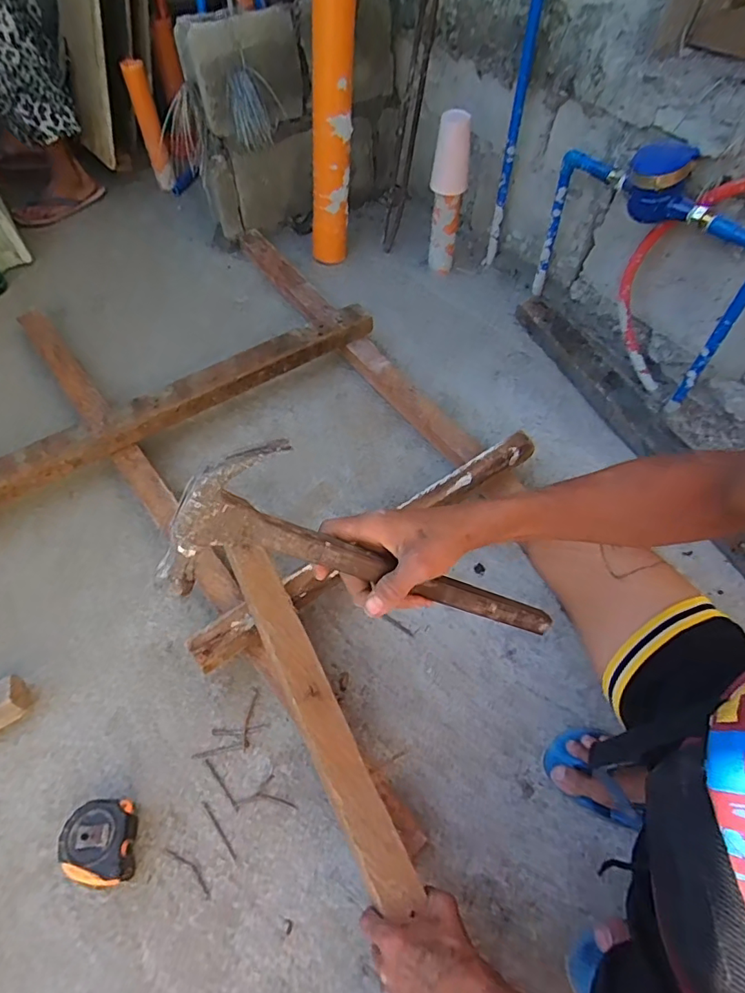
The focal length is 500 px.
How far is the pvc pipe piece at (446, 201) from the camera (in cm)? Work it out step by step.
Opposite edges: (457, 108), (437, 274)
Physical size ≈ 36.4 cm
Size in the image = sqrt((457 - 437)^2 + (274 - 108)^2) = 167 px
Depth = focal length * physical size / size in the image = 500 * 36.4 / 167 = 109.0 cm
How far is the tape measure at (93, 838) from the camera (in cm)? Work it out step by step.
Opposite edges: (97, 799), (97, 889)
Physical size ≈ 10.7 cm
Size in the image = 889 - 799 = 90 px
Depth = focal length * physical size / size in the image = 500 * 10.7 / 90 = 59.4 cm
